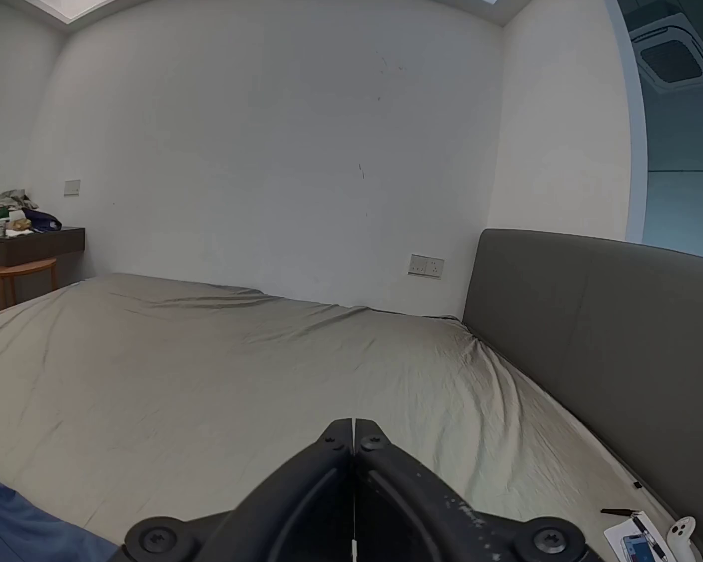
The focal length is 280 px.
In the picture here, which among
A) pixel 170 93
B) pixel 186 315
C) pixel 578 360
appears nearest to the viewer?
pixel 578 360

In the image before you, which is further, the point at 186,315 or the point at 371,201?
the point at 371,201

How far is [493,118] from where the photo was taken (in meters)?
1.239

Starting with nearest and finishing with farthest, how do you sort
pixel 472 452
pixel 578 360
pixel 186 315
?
pixel 472 452
pixel 578 360
pixel 186 315

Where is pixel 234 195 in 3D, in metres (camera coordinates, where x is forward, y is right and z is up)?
(1.257, -0.561, 0.416)

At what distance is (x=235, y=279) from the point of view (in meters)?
1.333

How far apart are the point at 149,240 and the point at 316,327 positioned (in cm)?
105.3

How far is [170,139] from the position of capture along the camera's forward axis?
117.1 centimetres

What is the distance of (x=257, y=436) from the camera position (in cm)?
44.3

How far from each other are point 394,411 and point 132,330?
0.816m

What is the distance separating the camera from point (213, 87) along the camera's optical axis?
1137 millimetres

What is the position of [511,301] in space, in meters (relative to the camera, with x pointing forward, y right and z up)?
(0.986, 0.623, -0.072)

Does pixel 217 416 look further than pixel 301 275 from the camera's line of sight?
No

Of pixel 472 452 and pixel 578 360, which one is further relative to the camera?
pixel 578 360

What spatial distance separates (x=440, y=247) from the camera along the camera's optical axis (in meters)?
1.359

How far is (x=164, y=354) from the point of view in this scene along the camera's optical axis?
634 mm

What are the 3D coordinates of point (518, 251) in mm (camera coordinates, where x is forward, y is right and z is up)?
(976, 651, 124)

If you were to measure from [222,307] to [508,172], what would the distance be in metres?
1.435

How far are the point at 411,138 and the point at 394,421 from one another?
1238mm

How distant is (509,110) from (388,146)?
0.698 meters

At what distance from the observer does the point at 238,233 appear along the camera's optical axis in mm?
1294

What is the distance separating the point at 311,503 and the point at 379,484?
0.066 ft

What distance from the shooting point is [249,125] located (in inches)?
47.14
